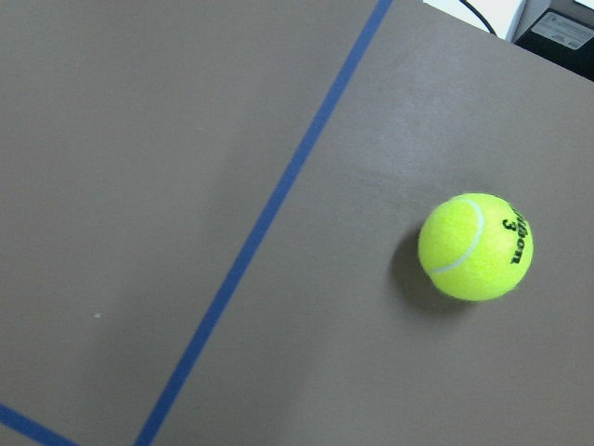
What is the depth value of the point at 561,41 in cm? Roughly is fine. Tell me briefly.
Somewhere near 41 cm.
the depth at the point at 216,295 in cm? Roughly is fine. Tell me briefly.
About 30 cm.
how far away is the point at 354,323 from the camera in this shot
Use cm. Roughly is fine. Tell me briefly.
Looks like 30 cm.
